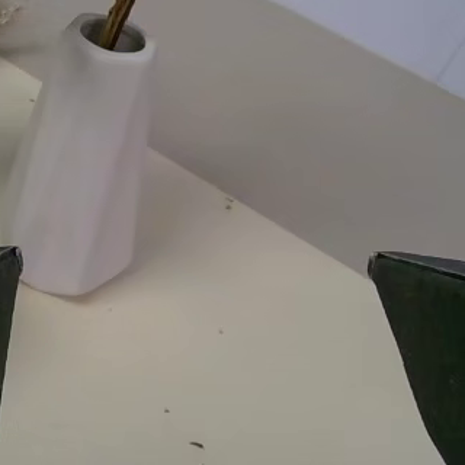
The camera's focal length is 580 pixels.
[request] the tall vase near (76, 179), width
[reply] 6.2 centimeters
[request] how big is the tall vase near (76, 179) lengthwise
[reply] 15.3 centimeters
